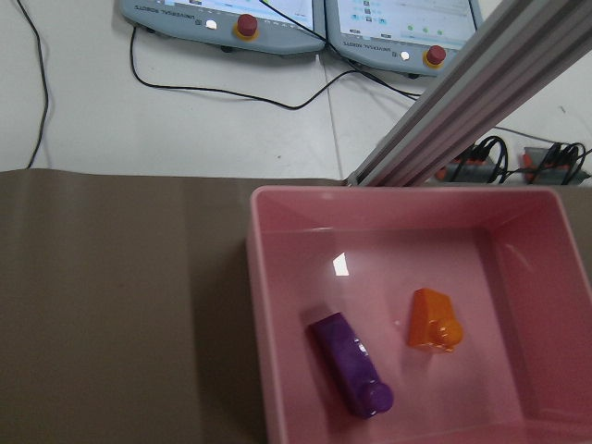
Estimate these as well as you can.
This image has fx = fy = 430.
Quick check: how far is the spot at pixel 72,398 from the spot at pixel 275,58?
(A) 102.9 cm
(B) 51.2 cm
(B) 51.2 cm

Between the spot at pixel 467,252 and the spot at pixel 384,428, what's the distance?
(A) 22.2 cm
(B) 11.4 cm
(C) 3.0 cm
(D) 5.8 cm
(A) 22.2 cm

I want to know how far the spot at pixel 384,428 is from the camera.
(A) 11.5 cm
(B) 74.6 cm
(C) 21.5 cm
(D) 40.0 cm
(D) 40.0 cm

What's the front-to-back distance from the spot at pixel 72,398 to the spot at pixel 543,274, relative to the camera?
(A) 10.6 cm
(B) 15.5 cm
(A) 10.6 cm

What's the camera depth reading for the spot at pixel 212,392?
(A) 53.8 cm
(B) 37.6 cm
(B) 37.6 cm

